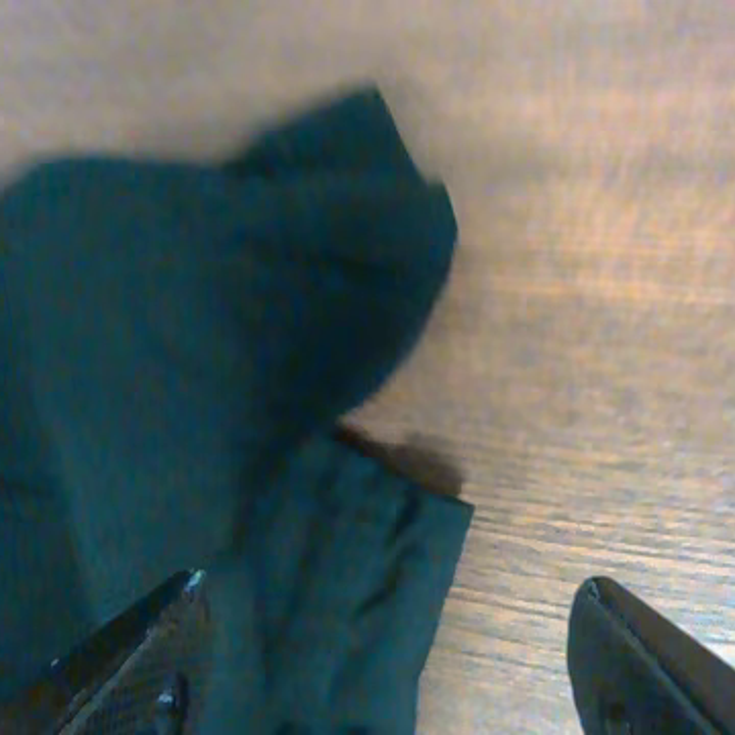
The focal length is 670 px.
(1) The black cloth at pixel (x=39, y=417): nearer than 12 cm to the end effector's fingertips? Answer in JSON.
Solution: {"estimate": false}
